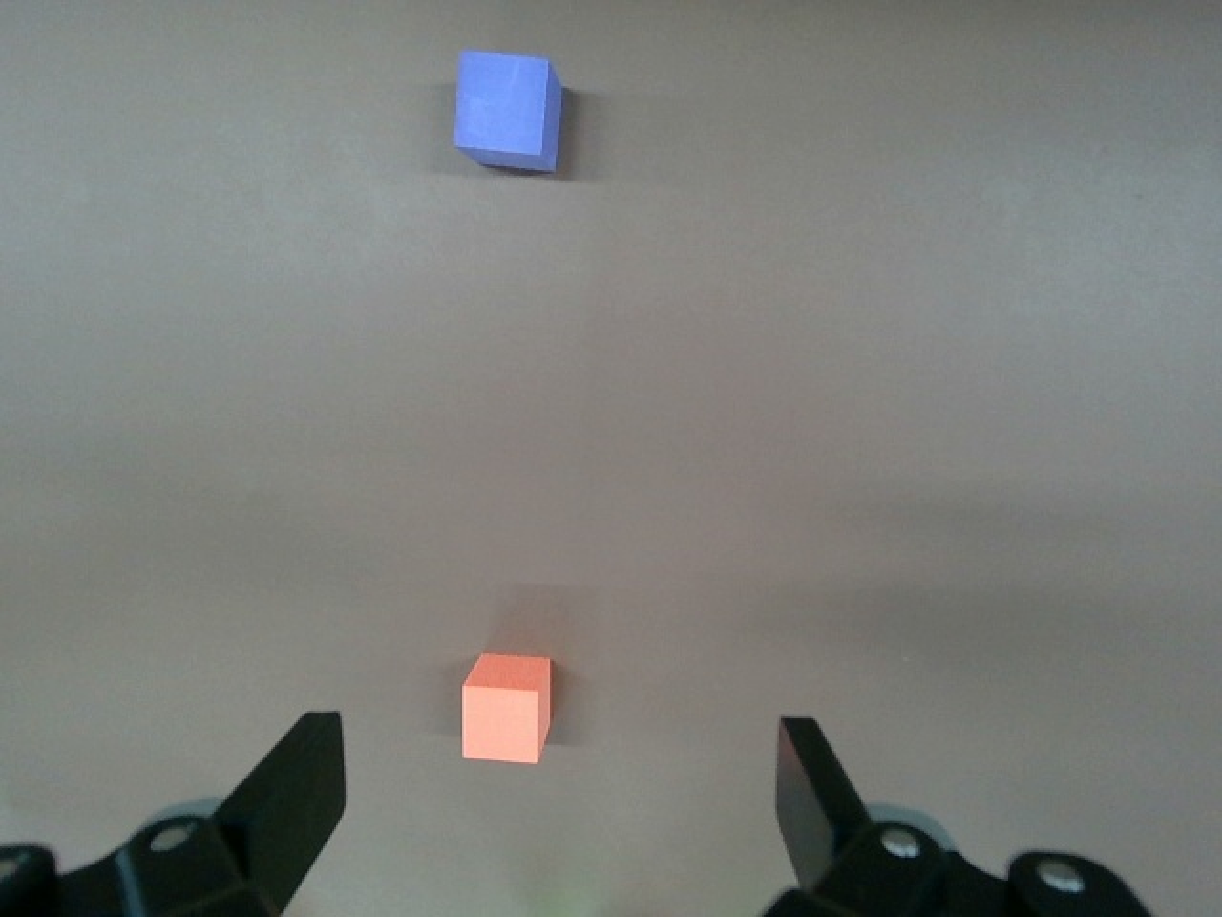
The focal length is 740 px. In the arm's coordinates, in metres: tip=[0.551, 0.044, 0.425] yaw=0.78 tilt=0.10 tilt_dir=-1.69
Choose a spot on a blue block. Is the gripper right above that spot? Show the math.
Blue block: pixel (506, 113)
Going straight down, the gripper lands at: (639, 441)
Offset right in the image ≈ -0.084 m
Offset up in the image ≈ 0.228 m
Image right, in the arm's axes = (cos(yaw), sin(yaw)) = (cos(0.78), sin(0.78)) = (0.711, 0.703)
Image up, in the arm's axes = (-sin(yaw), cos(yaw)) = (-0.703, 0.711)
Move = offset right × image right + offset up × image up = -0.084 × (0.711, 0.703) + 0.228 × (-0.703, 0.711) = (-0.220, 0.103) m
New position = tip + move = (0.551, 0.044) + (-0.220, 0.103) = (0.331, 0.147) m
Length of the move = √((-0.220)² + 0.103²) = 0.243 m
Lined up (within 0.02 m)? 0.243 ≥ 0.02, so no
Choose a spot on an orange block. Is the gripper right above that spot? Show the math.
Orange block: pixel (506, 688)
Going straight down, the gripper lands at: (639, 441)
Offset right in the image ≈ -0.102 m
Offset up in the image ≈ -0.189 m
Image right, in the arm's axes = (cos(yaw), sin(yaw)) = (cos(0.78), sin(0.78)) = (0.711, 0.703)
Image up, in the arm's axes = (-sin(yaw), cos(yaw)) = (-0.703, 0.711)
Move = offset right × image right + offset up × image up = -0.102 × (0.711, 0.703) + (-0.189) × (-0.703, 0.711) = (0.060, -0.206) m
New position = tip + move = (0.551, 0.044) + (0.060, -0.206) = (0.611, -0.162) m
Length of the move = √(0.060² + (-0.206)²) = 0.215 m
Lined up (within 0.02 m)? 0.215 ≥ 0.02, so no
